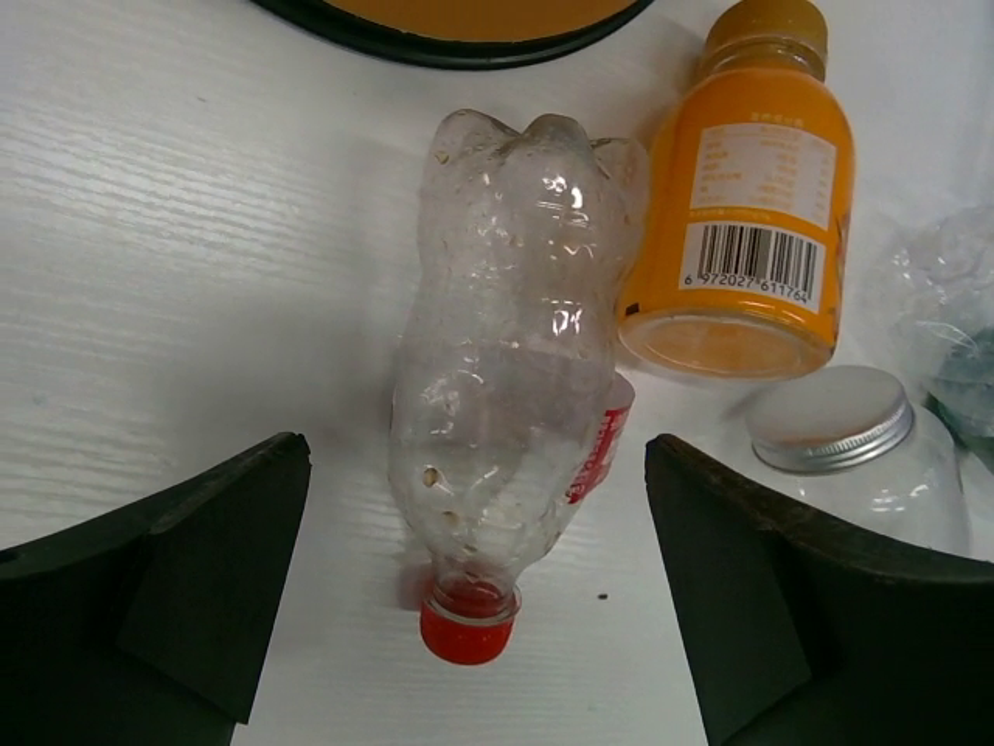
**Question:** Which side of the orange bottle @ (754, 204) would I tap, right or left as seen in the image, to move it closer to the red cap @ (466, 634)?
**Answer:** right

**Question:** To move the orange bottle @ (754, 204) off the picture by the shortest route, should it be slid right or left?
**Answer:** right

**Question:** If this photo were flipped upside down, would the red cap @ (466, 634) appear above the orange bottle @ (754, 204)?
**Answer:** yes

